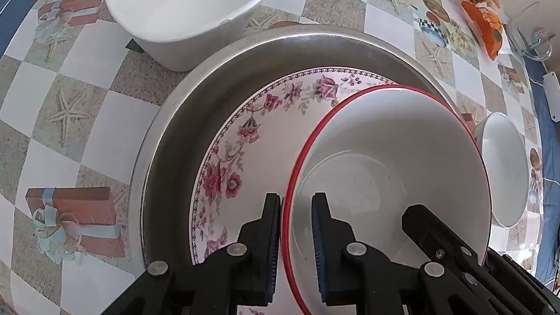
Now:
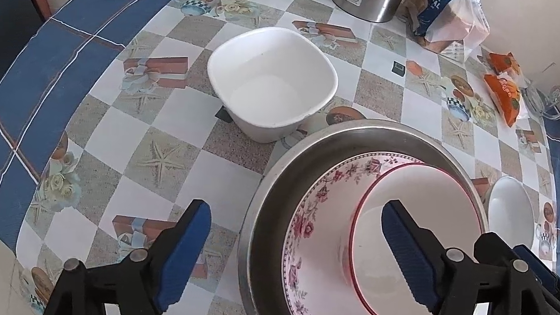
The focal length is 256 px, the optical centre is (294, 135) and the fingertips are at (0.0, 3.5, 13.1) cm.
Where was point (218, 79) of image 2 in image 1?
out of view
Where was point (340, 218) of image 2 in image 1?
[280, 165]
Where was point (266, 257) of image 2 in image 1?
[173, 229]
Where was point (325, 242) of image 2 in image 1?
[257, 204]
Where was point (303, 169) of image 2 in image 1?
[221, 97]
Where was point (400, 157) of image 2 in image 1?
[365, 75]
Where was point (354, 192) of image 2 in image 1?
[299, 127]
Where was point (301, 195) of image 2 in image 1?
[214, 133]
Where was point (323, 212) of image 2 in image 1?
[251, 157]
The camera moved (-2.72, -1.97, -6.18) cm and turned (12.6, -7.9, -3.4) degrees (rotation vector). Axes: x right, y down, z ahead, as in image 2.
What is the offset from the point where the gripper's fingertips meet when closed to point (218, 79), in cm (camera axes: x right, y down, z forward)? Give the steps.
Same point in image 1: out of view, so can't triangulate
Depth by eye ≈ 21.9 cm
Right of the camera ≈ -6.8 cm
Down from the camera ≈ -5.0 cm
From the fingertips = (right, down, depth) − fingertips = (-6.8, -5.0, 21.9) − (0.0, 3.5, 13.1) = (-6.8, -8.5, 8.8) cm
Between the fingers? no
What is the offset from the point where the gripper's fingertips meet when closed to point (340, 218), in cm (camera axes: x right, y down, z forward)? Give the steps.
Same point in image 1: (280, 165)
Lens distortion: too large to triangulate
Depth by eye ≈ 20.7 cm
Right of the camera ≈ 3.9 cm
Down from the camera ≈ 7.0 cm
From the fingertips = (right, down, depth) − fingertips = (3.9, 7.0, 20.7) − (0.0, 3.5, 13.1) = (3.9, 3.5, 7.6) cm
Between the fingers? no
